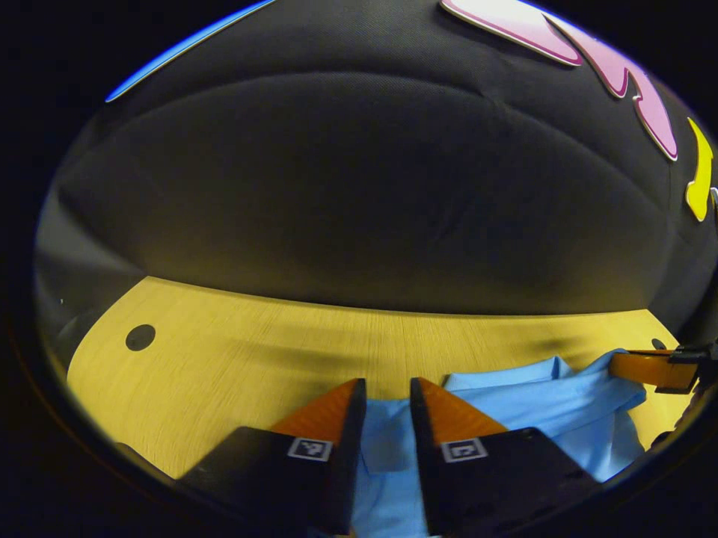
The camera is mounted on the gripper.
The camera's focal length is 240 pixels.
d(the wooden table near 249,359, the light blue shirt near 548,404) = 29.3 centimeters.
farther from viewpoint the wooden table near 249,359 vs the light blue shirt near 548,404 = The wooden table.
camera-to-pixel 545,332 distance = 24.9 centimeters.
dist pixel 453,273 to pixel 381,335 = 10.8 centimeters.
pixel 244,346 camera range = 22.2 centimeters.
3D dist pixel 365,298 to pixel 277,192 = 15.1 centimeters.
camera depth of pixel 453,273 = 21.0 centimeters.
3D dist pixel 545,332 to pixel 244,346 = 37.7 centimeters.
